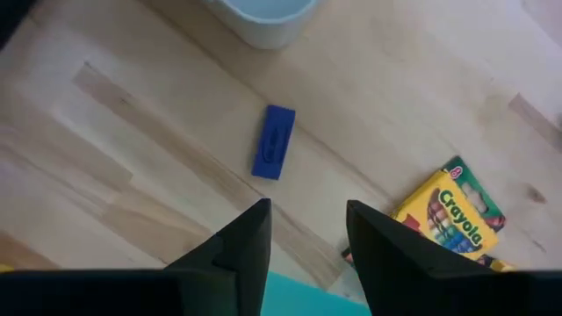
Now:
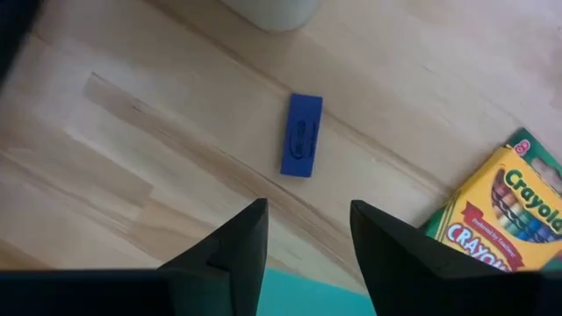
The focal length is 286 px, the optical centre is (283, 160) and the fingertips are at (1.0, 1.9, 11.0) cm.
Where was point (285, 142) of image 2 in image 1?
[258, 147]
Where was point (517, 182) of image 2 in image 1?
[449, 200]
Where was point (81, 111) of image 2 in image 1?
[69, 97]
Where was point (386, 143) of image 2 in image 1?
[346, 156]
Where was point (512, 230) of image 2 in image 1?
[441, 240]
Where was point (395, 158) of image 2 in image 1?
[352, 170]
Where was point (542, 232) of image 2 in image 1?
[464, 243]
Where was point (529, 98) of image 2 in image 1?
[465, 132]
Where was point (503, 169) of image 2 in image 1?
[439, 189]
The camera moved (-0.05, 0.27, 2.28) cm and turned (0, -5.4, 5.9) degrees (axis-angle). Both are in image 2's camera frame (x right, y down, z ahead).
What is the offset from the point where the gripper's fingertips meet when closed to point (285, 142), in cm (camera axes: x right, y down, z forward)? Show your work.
Match in image 1: (258, 147)
Lens distortion: small
With the camera's turn undone = (258, 147) rotated by (0, 5.4, -5.9) degrees = (284, 148)
Shift in y = 148 - 142 = 6 px, too small to triangulate
Depth by eye ~ 17.8 cm
Right of the camera = (x - centre x) * depth / focal length = (285 - 283) * 17.8 / 286 = 0.1 cm
Down from the camera = (y - centre y) * depth / focal length = (142 - 160) * 17.8 / 286 = -1.1 cm
From the fingertips = (right, down, depth) - fingertips = (0.1, -1.1, 17.8) - (1.0, 1.9, 11.0) = (-0.9, -3.0, 6.8) cm
Would the fingertips close on that exact spot? no
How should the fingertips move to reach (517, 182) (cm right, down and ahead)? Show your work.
Match in image 1: (449, 200)
Lens distortion: small, but the shift is too small to rely on once the turn is undone
Depth by eye ~ 17.3 cm
Right of the camera ~ 14.4 cm
Down from the camera ~ 1.3 cm
From the fingertips = (right, down, depth) - fingertips = (14.4, 1.3, 17.3) - (1.0, 1.9, 11.0) = (13.4, -0.6, 6.3) cm
Would the fingertips close on that exact spot? no
